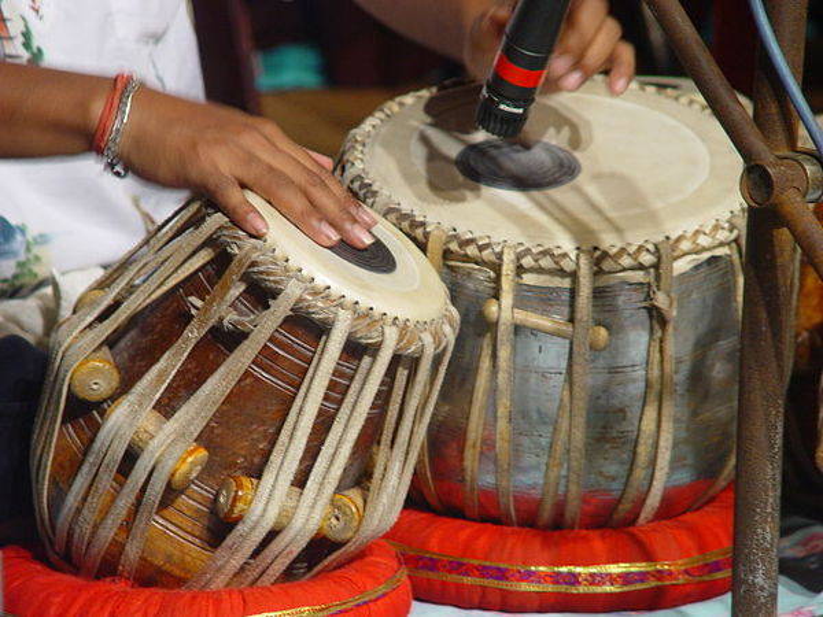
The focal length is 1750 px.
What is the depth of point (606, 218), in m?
1.095
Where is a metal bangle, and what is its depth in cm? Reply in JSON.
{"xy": [120, 130], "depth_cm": 100.7}
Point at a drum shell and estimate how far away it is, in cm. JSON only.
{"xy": [225, 429], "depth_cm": 100.7}
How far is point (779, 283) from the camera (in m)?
0.919
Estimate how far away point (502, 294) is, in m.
1.084
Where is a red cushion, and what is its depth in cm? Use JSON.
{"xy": [568, 561], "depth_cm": 114.7}
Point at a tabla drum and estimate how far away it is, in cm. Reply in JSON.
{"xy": [569, 298], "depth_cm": 108.7}
